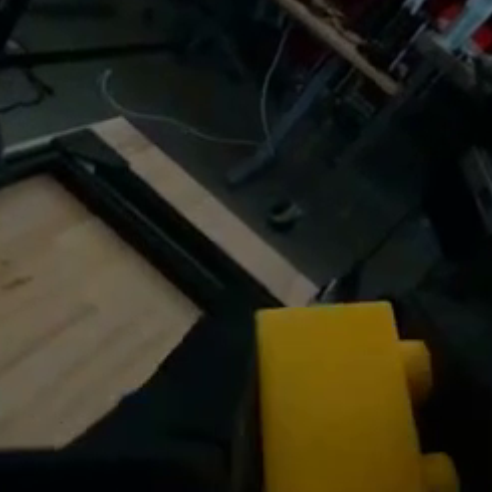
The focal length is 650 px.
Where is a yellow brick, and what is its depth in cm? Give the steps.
Location: (336, 432)
Opposite edges: (264, 440), (417, 431)
Apparent size = sqrt((417 - 264)^2 + (440 - 431)^2) = 153 px
Physical size ≈ 1.8 cm
Depth = focal length * physical size / apparent size = 650 * 1.8 / 153 = 7.6 cm
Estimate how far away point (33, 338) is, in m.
0.457
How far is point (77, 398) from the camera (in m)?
0.443
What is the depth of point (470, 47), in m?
2.547
